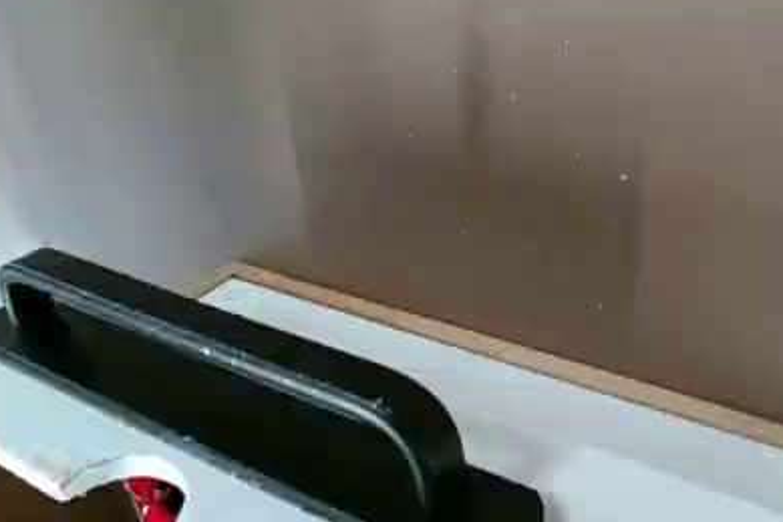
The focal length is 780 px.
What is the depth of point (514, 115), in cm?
30.0
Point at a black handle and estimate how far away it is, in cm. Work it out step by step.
Position in the image: (246, 402)
Opposite edges: (236, 475), (300, 340)
Apparent size = √((300 − 236)² + (475 − 340)²) = 149 px
Real size ≈ 4.0 cm
Depth = focal length × real size / apparent size = 780 × 4.0 / 149 = 20.9 cm
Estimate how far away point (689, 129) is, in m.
0.265
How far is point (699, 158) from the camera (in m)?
0.268
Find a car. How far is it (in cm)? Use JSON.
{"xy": [149, 514], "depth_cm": 25.5}
